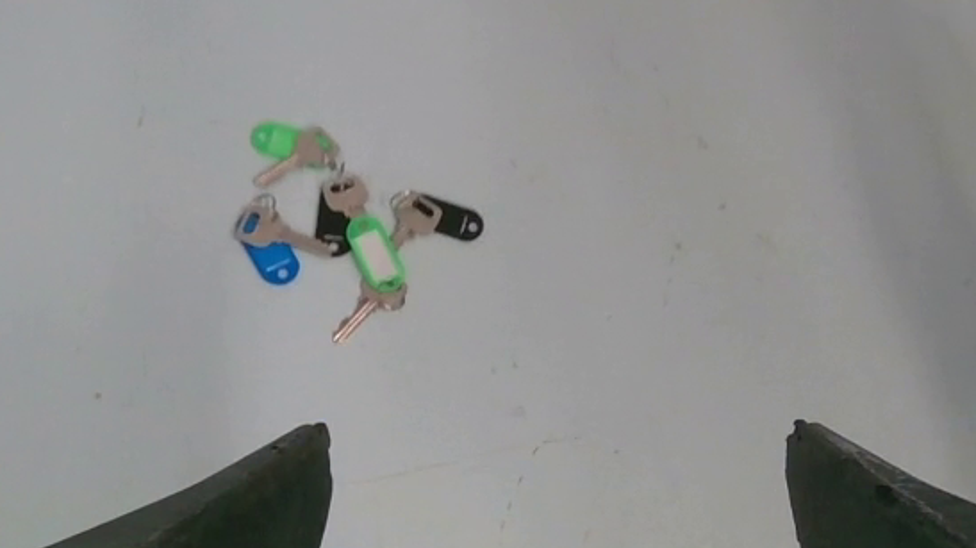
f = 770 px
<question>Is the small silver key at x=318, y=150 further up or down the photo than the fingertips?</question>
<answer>up</answer>
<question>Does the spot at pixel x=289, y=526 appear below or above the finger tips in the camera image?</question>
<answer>below</answer>
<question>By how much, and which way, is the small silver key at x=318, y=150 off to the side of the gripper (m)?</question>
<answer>left 0.15 m</answer>
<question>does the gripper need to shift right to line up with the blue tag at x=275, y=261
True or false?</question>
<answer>false</answer>
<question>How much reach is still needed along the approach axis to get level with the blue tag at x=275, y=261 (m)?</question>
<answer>approximately 0.23 m</answer>
